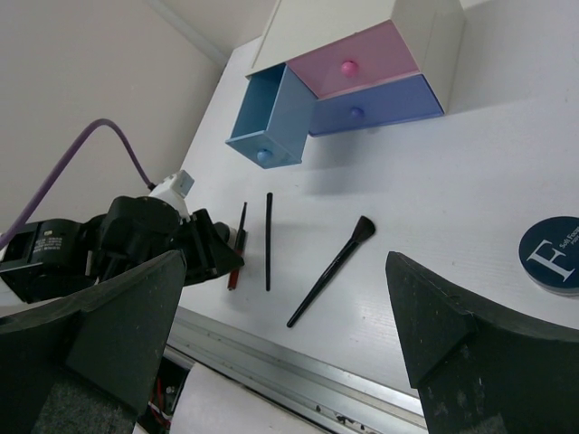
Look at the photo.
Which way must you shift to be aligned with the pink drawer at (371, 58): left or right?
right
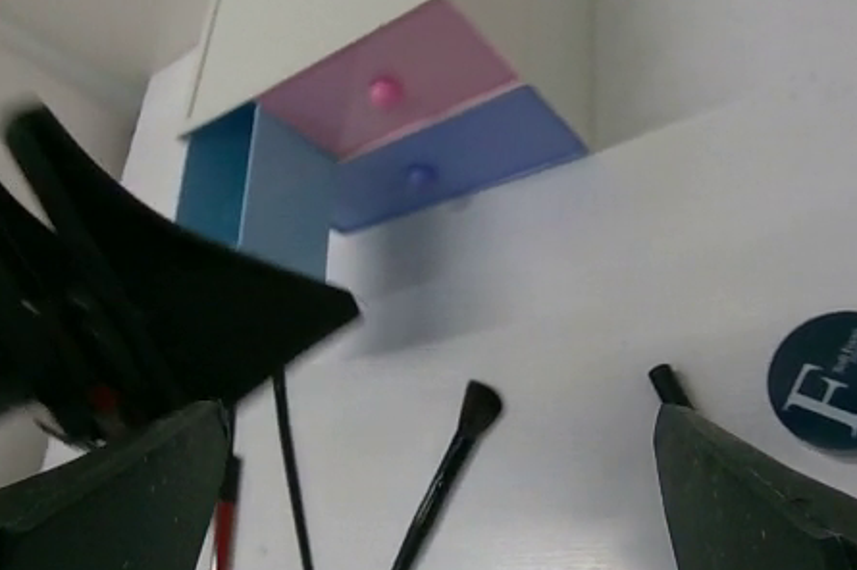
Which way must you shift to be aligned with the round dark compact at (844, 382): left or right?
right
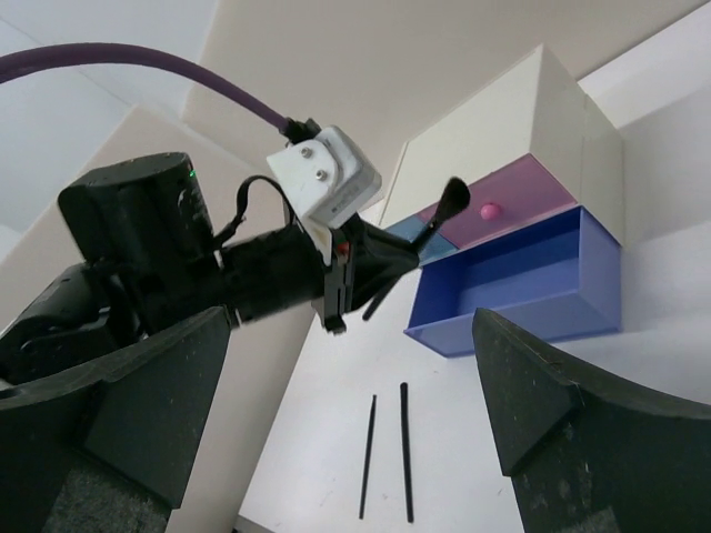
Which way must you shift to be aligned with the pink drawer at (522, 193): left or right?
right
